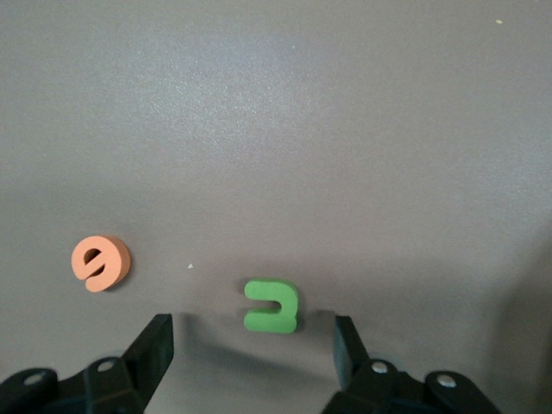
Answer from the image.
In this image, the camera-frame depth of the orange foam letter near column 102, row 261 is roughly 16.1 centimetres.
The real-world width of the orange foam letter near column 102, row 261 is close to 2.8 centimetres.
